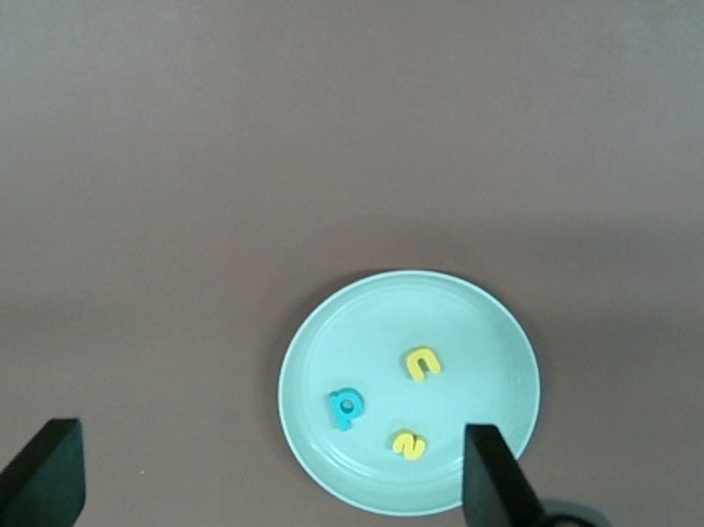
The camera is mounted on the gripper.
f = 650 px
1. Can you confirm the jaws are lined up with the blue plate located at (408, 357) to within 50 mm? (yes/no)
No
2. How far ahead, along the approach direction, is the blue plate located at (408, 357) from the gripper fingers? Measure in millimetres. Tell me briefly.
Around 327 mm to go.
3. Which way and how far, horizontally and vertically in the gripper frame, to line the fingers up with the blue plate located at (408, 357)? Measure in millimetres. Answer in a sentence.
Move 81 mm right and 99 mm down.
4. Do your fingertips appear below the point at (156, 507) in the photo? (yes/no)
No.
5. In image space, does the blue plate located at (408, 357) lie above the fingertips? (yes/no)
Yes.
